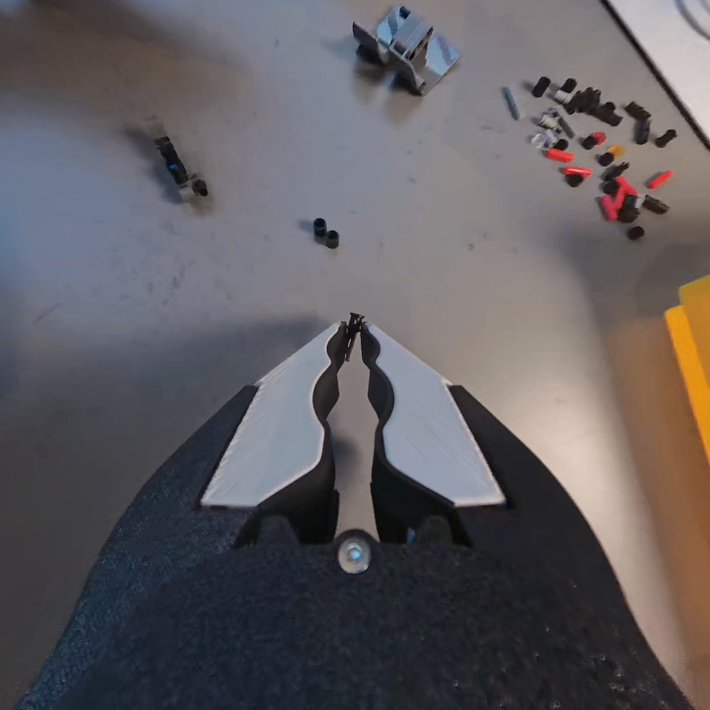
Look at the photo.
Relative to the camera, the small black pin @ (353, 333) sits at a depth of 151 millimeters.
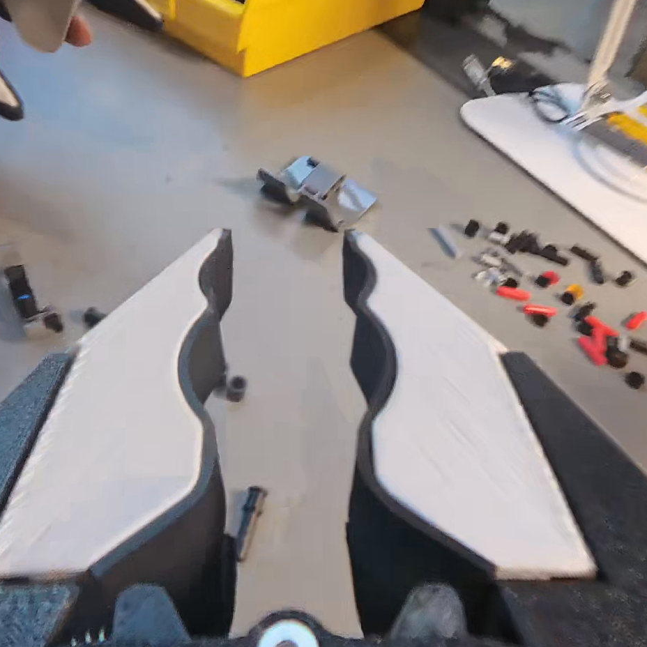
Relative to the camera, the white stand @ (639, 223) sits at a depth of 364 millimeters.
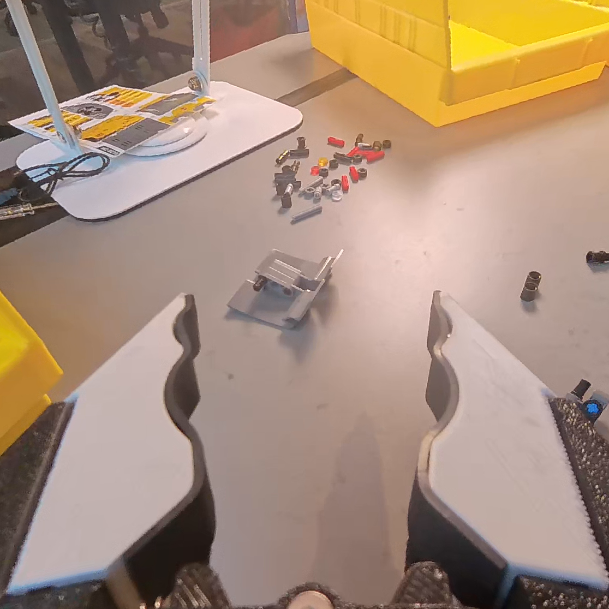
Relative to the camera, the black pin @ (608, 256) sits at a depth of 255 millimeters.
